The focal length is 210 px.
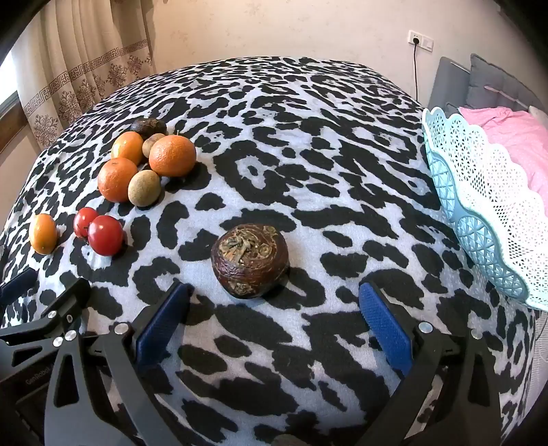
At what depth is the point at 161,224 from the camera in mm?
134

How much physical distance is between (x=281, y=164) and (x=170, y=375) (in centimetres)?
16.2

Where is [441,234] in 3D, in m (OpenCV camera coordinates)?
(0.132, 0.007, 0.124)

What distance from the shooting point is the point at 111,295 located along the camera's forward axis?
0.104m

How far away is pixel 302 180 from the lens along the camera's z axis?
153 mm

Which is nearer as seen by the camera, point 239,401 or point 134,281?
point 239,401

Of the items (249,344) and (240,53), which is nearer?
(249,344)

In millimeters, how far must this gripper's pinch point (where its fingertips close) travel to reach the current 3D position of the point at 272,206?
50

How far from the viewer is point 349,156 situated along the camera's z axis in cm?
17.0

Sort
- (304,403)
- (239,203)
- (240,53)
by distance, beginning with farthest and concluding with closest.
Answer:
(240,53), (239,203), (304,403)

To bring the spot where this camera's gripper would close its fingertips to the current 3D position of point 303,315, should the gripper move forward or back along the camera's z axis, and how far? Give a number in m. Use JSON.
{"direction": "back", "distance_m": 0.028}

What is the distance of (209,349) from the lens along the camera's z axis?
8.9 cm

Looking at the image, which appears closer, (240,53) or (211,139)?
(211,139)

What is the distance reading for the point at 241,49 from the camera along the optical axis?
2.715 feet

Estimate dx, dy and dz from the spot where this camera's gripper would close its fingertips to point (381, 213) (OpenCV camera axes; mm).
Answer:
(77, -44, 6)

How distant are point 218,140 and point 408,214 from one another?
17.9 centimetres

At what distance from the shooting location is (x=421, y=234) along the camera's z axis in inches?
4.88

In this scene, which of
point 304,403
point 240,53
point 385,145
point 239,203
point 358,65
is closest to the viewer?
point 304,403

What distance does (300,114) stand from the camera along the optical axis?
0.210m

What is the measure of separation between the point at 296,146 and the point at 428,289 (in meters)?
0.154

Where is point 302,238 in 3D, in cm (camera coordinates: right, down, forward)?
(1.9, 0.8, 12.6)

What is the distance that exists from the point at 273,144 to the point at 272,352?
0.161 metres

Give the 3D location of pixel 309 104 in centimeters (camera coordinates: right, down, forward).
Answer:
(4.6, -14.6, 22.4)

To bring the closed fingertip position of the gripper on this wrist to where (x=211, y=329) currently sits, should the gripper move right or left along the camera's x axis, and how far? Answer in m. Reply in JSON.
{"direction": "left", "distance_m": 0.032}

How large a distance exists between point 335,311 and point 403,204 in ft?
0.329

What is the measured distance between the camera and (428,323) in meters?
0.061

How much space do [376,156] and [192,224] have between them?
0.551 feet
